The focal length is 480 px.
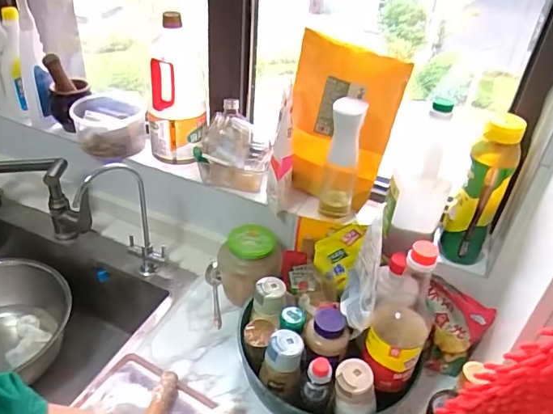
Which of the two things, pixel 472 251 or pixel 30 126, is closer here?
pixel 472 251

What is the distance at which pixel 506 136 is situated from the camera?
65.6cm

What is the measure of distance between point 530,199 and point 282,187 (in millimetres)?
365

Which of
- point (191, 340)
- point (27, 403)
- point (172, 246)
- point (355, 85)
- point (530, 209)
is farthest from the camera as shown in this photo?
point (172, 246)

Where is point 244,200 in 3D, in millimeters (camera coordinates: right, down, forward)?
(-61, -13, 897)

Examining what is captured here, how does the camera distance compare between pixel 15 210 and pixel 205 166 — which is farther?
pixel 15 210

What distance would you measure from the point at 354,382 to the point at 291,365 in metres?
0.087

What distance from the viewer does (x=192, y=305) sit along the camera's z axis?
2.904ft

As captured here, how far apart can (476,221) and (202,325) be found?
0.488 m

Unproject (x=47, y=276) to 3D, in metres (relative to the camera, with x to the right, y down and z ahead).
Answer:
(-0.501, 0.153, 1.024)

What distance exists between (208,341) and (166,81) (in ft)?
1.517

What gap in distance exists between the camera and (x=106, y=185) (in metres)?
1.028

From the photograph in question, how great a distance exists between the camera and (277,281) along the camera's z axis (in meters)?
0.747

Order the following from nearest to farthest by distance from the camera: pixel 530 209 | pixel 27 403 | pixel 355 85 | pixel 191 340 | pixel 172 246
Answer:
pixel 27 403 → pixel 530 209 → pixel 355 85 → pixel 191 340 → pixel 172 246

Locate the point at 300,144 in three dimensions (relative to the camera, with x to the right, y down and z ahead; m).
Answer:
(0.042, -0.109, 0.828)

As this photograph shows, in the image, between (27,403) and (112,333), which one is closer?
(27,403)

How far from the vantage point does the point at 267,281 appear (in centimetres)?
74.5

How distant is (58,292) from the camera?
103.9cm

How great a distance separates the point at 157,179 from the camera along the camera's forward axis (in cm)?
95.9

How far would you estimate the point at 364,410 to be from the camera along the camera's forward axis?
2.089 feet

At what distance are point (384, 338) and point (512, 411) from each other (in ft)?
0.659

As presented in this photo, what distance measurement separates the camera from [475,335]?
709 mm

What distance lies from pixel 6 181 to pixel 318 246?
2.620ft
